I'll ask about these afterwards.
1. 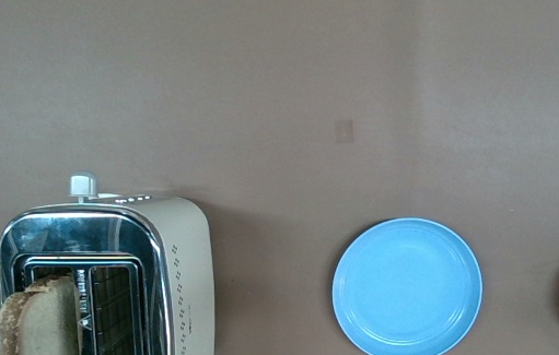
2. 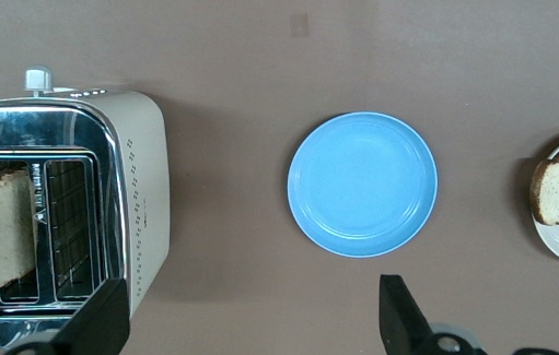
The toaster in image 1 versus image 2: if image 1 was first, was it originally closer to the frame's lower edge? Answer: yes
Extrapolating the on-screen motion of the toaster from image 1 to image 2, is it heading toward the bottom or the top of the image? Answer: the top
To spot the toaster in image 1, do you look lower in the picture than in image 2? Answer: yes
